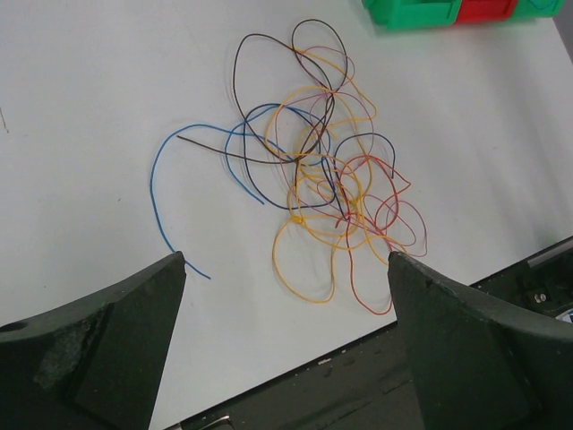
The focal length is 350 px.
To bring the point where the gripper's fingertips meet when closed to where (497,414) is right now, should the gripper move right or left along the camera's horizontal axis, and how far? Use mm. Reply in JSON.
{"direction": "right", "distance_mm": 47}

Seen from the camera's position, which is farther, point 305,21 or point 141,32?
point 305,21

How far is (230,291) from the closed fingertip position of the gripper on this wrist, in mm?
224

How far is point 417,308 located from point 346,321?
0.949ft

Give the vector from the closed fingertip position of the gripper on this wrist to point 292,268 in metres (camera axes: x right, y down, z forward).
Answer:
(0.005, 0.038, 0.234)

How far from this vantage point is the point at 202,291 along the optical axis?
349 mm

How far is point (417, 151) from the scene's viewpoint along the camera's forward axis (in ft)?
1.548

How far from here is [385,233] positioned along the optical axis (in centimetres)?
43.0

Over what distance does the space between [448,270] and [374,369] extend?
0.162 metres

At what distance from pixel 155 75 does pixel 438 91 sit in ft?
1.265

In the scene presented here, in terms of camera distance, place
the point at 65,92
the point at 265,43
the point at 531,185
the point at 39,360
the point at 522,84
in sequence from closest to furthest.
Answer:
the point at 39,360, the point at 65,92, the point at 265,43, the point at 531,185, the point at 522,84

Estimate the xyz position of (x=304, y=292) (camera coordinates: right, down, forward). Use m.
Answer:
(0.017, 0.082, 0.383)

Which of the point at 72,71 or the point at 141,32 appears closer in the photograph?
the point at 72,71

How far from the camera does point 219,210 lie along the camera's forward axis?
370mm

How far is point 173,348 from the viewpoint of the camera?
330 millimetres

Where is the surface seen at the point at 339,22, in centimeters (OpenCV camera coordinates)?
(6.8, -26.5, 47.3)

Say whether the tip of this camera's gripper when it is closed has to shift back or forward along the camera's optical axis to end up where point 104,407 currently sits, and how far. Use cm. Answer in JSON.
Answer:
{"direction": "back", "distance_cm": 6.4}

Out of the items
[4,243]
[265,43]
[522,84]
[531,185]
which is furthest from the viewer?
[522,84]

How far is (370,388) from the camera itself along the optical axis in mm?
382

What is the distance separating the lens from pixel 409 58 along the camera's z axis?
0.500 meters

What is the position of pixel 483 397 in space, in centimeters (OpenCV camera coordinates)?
(4.3, 4.0, 7.8)

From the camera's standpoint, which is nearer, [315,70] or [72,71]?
[72,71]

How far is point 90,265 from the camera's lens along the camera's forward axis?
1.054ft

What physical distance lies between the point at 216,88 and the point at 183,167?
0.102m

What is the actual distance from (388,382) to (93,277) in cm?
32.6

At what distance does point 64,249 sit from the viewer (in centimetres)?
31.7

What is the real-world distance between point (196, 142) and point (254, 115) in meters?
0.077
